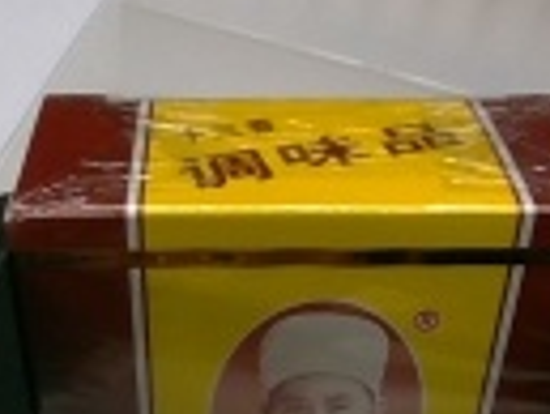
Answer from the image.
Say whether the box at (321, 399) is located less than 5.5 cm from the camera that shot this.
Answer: No
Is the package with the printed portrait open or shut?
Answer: It is shut, with clear plastic wrap over it.
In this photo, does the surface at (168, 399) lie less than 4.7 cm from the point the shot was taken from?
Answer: No
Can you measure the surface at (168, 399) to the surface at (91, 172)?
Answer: Approx. 2 cm
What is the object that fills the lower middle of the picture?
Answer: A boxed seasoning product
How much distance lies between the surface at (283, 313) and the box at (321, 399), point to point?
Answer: Approx. 1 cm
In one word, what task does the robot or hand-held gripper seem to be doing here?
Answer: Grasping
